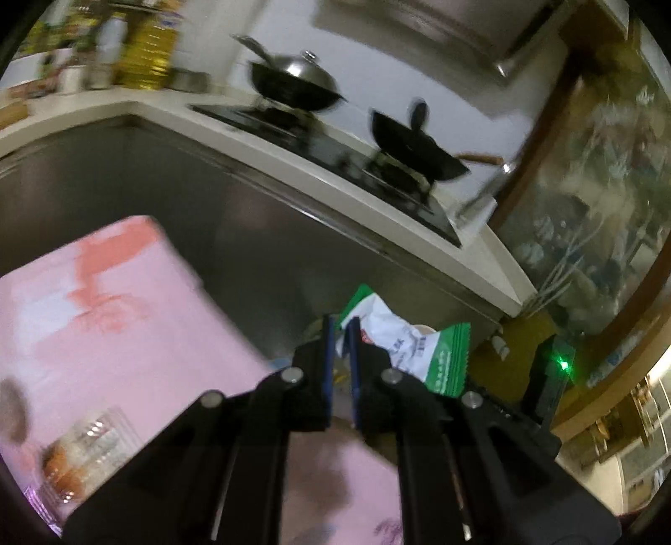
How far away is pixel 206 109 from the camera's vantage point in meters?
0.505

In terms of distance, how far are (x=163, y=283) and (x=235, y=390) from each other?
161 mm

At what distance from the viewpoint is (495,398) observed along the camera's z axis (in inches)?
6.33

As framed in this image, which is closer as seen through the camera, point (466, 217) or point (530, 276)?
point (530, 276)

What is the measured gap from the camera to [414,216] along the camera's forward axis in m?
0.542

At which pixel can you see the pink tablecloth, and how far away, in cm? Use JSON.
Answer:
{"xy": [126, 319], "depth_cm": 21.3}

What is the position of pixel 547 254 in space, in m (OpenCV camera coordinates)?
(0.546, -0.029, 0.521)

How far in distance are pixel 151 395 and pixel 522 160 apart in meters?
1.149

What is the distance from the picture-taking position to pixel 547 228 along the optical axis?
0.552 meters

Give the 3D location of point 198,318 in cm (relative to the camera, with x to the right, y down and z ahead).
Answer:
(-16.5, 6.1, 26.5)

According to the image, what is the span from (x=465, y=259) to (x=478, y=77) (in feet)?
2.460

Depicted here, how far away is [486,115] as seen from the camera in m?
0.750

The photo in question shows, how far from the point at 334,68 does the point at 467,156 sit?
2.152ft

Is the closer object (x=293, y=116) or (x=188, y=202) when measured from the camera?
(x=188, y=202)

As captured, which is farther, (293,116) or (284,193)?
(293,116)

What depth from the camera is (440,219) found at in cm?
62.9

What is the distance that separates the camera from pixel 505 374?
0.489m

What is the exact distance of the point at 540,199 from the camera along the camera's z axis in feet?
2.073
